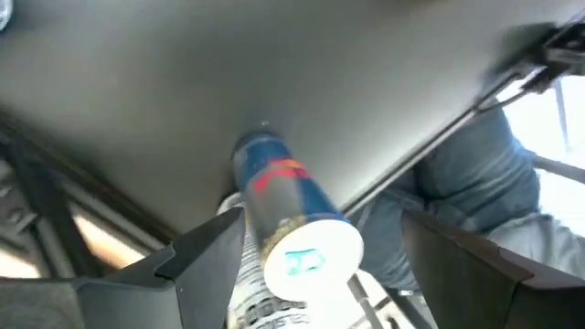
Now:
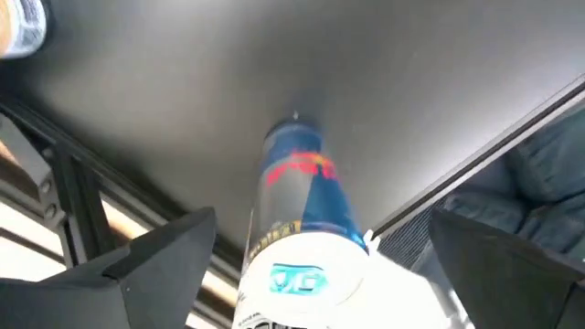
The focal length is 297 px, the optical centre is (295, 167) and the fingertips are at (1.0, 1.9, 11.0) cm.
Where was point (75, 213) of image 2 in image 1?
[47, 216]
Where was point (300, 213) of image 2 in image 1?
[298, 209]
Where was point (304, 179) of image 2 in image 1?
[290, 182]
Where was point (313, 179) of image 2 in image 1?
[296, 181]
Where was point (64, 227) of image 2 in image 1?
[31, 231]
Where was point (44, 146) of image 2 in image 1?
out of view
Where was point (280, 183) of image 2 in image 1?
[271, 188]
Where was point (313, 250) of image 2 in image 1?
[314, 238]
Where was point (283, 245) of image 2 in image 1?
[294, 236]
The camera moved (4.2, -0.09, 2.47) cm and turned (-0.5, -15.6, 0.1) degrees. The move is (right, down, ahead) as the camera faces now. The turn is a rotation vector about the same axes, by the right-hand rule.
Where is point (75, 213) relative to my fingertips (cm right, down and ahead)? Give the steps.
Same point in image 1: (47, 216)
Lens distortion: small
With the camera's turn undone = (47, 216) rotated by (0.5, 15.6, -0.1) degrees = (161, 206)
Shift in x = 161 - 75 = 86 px
Pixels from centre = 161 - 295 = -134 px
Depth = (focal length × move right - pixels from centre × move ahead) / shift = (297 × 4.2 - (-134) × 2.47) / 86 = (1247.4 - (-330.98)) / 86 = 1578.38 / 86 = 18.4 cm
Right of the camera ≈ -13.8 cm
Down from the camera ≈ 2.9 cm
Offset = (right, down, depth) - fingertips = (-13.8, 2.9, 18.4) - (1.0, 1.9, 11.0) = (-14.8, 1.0, 7.4) cm
Between the fingers? no
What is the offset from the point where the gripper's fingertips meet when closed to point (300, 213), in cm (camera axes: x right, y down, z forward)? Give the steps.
Same point in image 1: (298, 209)
Lens distortion: small
With the camera's turn undone = (298, 209) rotated by (0.5, 15.6, -0.1) degrees = (381, 208)
Shift in x = 381 - 300 = 81 px
Pixels from centre = 381 - 295 = 86 px
Depth = (focal length × move right - pixels from centre × move ahead) / shift = (297 × 4.2 - 86 × 2.47) / 81 = (1247.4 - 212.42) / 81 = 1034.98 / 81 = 12.8 cm
Right of the camera = (x - centre x) × depth / focal length = (300 - 295) × 12.8 / 297 = 0.2 cm
Down from the camera = (y - centre y) × depth / focal length = (213 - 167) × 12.8 / 297 = 2.0 cm
Offset = (right, down, depth) - fingertips = (0.2, 2.0, 12.8) - (1.0, 1.9, 11.0) = (-0.8, 0.1, 1.8) cm
Between the fingers? no
